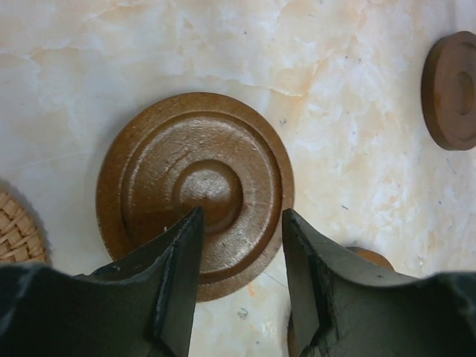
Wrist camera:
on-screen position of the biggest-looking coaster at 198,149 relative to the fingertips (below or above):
above
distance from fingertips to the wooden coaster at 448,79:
9.5 inches
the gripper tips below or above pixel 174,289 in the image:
above
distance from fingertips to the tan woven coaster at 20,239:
3.8 inches
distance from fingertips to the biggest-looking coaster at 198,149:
1.6 inches
